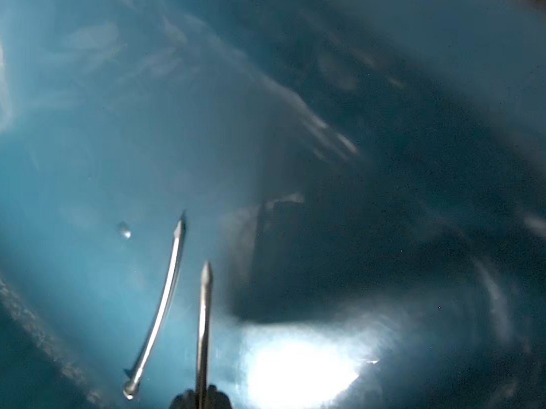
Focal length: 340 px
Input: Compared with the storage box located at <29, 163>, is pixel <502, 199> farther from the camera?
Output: No
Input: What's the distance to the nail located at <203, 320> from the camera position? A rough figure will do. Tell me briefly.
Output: Roughly 4 inches from the viewpoint.
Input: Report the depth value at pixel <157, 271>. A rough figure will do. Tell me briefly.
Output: Around 4 inches.
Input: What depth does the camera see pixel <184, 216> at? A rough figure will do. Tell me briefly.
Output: 4 inches or so.
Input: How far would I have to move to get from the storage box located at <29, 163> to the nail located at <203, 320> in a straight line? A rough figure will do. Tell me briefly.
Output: Straight line: 3 inches.
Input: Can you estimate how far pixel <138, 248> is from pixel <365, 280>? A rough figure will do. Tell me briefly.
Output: Around 3 inches, point to point.
